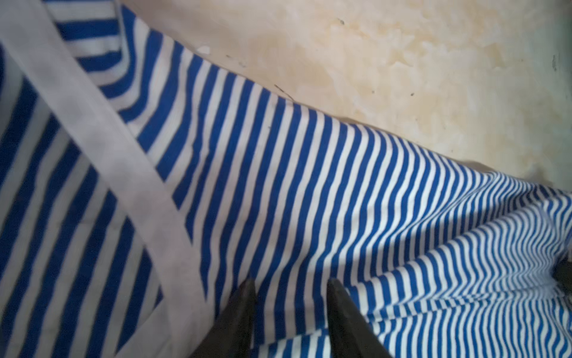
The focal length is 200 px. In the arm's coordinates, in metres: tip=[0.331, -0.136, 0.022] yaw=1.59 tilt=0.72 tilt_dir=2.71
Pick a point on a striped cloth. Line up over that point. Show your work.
Striped cloth: at (308, 198)
Going straight down, the gripper lands at: (279, 282)
Offset right in the picture ≈ 0.017 m
Offset up in the picture ≈ 0.043 m
Picture right, in the arm's axes = (cos(yaw), sin(yaw)) = (cos(1.59), sin(1.59)) = (-0.019, 1.000)
Picture up, in the arm's axes = (-sin(yaw), cos(yaw)) = (-1.000, -0.019)
Move = offset right × picture right + offset up × picture up = 0.017 × (-0.019, 1.000) + 0.043 × (-1.000, -0.019) = (-0.043, 0.016) m
New position = tip + move = (0.331, -0.136) + (-0.043, 0.016) = (0.288, -0.120) m
Distance to move = √((-0.043)² + 0.016²) = 0.046 m
Lined up to begin with (within 0.02 m)? 0.046 ≥ 0.02, so no
